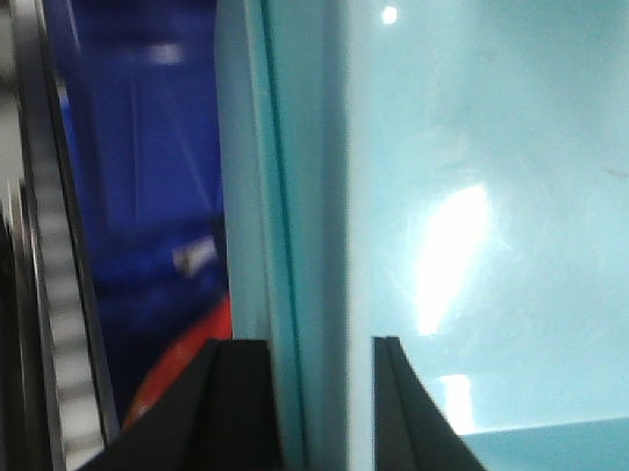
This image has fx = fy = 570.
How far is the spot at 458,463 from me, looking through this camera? Roughly 72 mm.
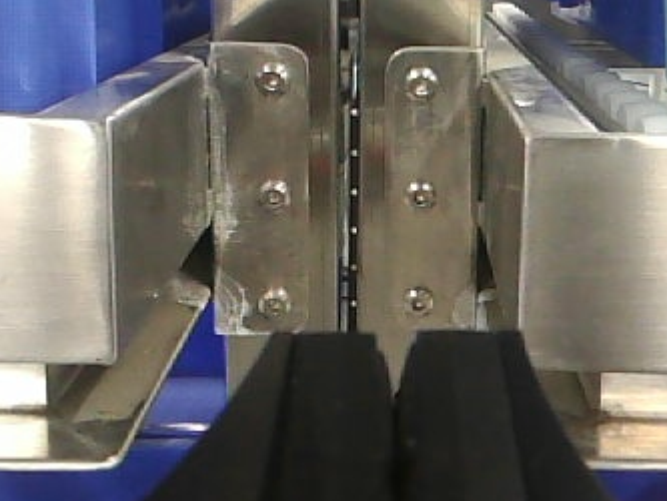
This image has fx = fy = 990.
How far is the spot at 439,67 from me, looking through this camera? Roughly 372 mm.
